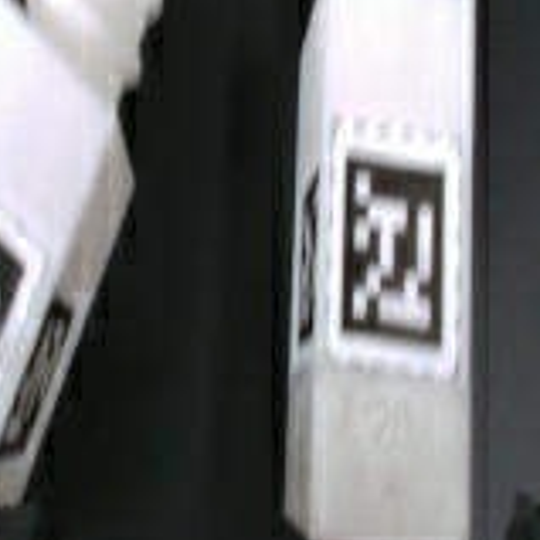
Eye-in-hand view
Is point (280, 524) more remote from the camera than point (5, 416)? Yes or no?
yes

is the camera less than 8cm away from point (225, 405)
Yes or no?
no

What depth does the camera see point (181, 354) at? Round it.
13cm

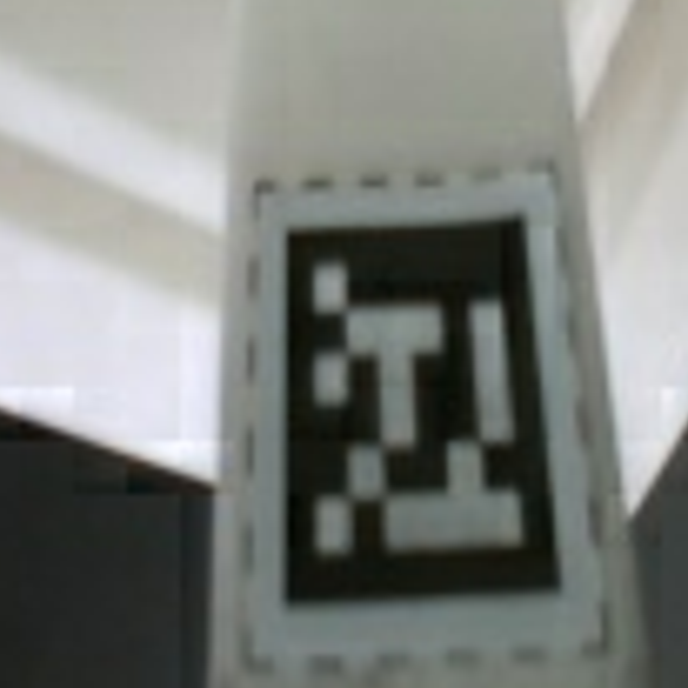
Is point (36, 684) more remote from the camera than point (143, 250)? Yes or no?
yes

is the camera less than 53cm away from point (130, 631)
Yes or no?
yes

What depth does the camera see point (56, 96) at? Round it.
12cm

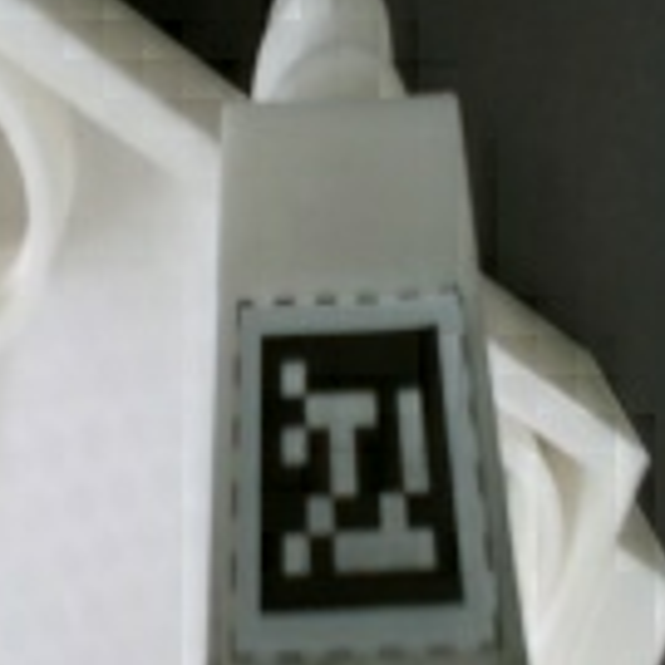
is the camera less than 30cm away from point (51, 209)
Yes or no?
yes

What depth does the camera see point (564, 559) at? Round it.
17cm

